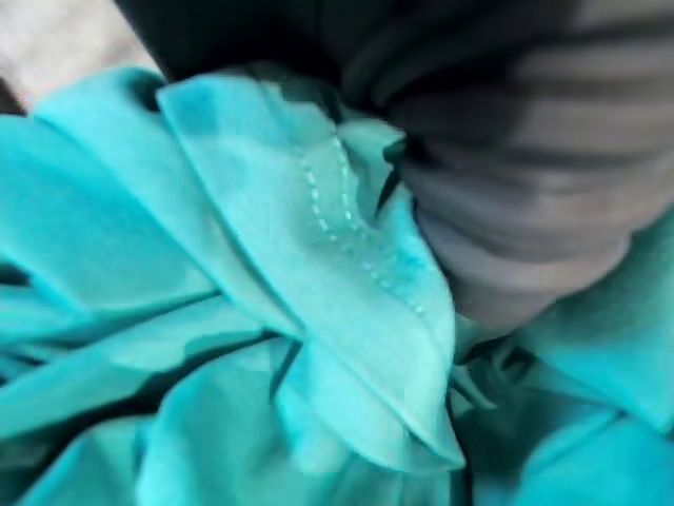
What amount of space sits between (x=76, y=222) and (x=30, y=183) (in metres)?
0.01

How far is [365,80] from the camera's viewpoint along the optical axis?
65 millimetres

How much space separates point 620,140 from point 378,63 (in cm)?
4.3

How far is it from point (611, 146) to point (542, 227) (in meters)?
0.02

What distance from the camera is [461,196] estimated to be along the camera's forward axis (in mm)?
68

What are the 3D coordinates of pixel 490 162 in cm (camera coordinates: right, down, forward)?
(2.8, -2.1, 6.3)

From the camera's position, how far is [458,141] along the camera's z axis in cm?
6.3

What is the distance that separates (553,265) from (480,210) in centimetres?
2.0

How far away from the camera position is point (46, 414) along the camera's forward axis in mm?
61

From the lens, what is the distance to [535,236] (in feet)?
0.22

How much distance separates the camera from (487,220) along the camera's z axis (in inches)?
2.66

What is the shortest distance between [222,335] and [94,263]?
1.08 inches

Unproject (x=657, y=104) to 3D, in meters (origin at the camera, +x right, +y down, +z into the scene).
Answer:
(0.051, -0.027, 0.053)

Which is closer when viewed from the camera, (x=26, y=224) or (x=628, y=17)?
(x=628, y=17)

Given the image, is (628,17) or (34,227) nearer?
(628,17)

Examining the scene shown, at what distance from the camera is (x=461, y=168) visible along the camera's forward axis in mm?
67

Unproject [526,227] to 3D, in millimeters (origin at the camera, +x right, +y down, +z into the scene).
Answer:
(35, -9, 65)

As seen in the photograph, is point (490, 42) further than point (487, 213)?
No

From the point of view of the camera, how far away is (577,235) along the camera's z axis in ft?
0.21

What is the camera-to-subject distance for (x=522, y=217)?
64mm
